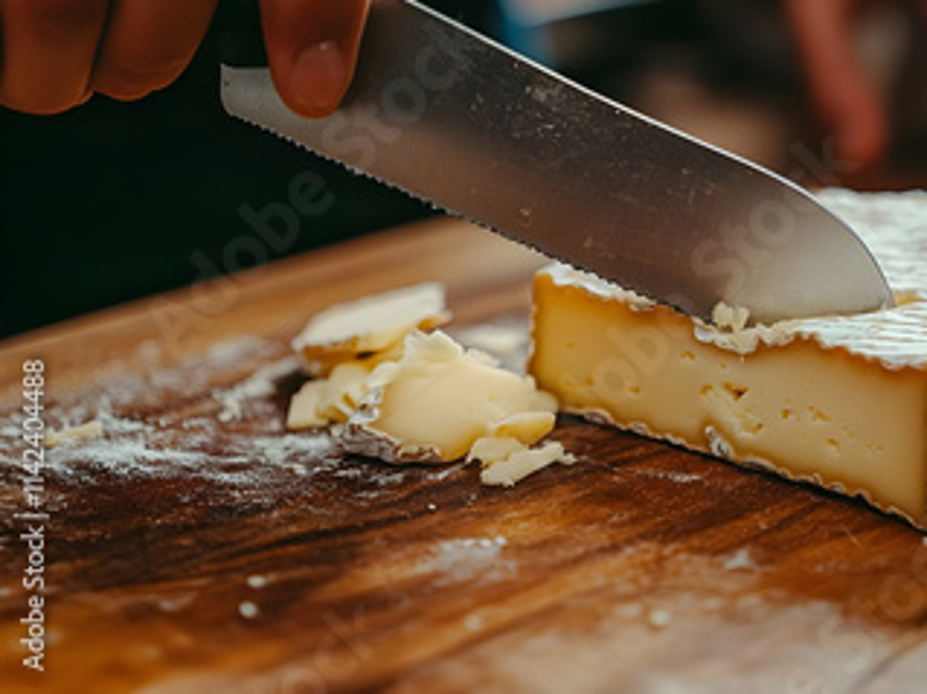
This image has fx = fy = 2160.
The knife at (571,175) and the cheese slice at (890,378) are 87 millimetres apart.
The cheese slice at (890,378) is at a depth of 474 millimetres.
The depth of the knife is 496 millimetres.
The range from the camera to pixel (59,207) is 648 millimetres.
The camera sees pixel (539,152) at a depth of 494 millimetres.
